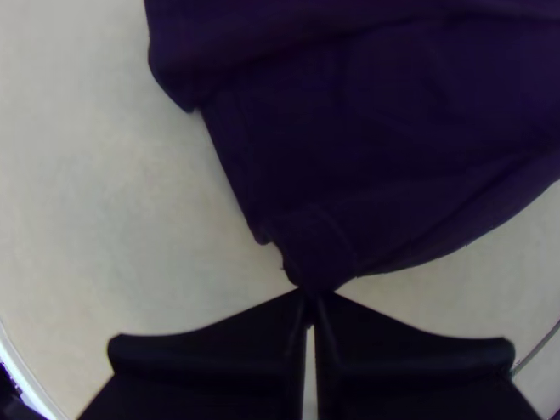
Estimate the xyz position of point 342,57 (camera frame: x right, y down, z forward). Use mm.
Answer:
(37, -97, 164)

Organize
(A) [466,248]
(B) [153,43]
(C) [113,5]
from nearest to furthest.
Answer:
(B) [153,43] < (C) [113,5] < (A) [466,248]

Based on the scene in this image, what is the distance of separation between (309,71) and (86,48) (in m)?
0.163

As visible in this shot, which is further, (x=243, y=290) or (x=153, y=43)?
(x=243, y=290)

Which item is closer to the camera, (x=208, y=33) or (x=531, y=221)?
(x=208, y=33)

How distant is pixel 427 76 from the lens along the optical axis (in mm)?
173

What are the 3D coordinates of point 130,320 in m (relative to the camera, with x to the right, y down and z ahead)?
(-0.105, 0.074, 0.175)

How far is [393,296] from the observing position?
194 millimetres

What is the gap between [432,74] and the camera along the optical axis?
173 millimetres

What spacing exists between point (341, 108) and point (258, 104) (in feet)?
0.164

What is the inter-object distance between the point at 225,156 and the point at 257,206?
0.110ft

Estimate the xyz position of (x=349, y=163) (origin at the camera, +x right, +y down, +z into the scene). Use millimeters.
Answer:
(42, -28, 171)

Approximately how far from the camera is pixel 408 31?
0.166 meters

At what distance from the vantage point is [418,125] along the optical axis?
0.175 meters

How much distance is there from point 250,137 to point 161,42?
7.6 cm

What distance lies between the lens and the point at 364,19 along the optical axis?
0.507ft

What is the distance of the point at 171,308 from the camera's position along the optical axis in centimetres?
17.7

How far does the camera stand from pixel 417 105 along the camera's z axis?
6.87 inches

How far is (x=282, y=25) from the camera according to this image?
13.9cm

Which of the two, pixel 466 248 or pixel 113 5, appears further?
pixel 466 248

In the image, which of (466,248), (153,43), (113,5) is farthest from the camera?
(466,248)

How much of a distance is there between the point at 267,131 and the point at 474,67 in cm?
17.4

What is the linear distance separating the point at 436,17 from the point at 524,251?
0.229 metres
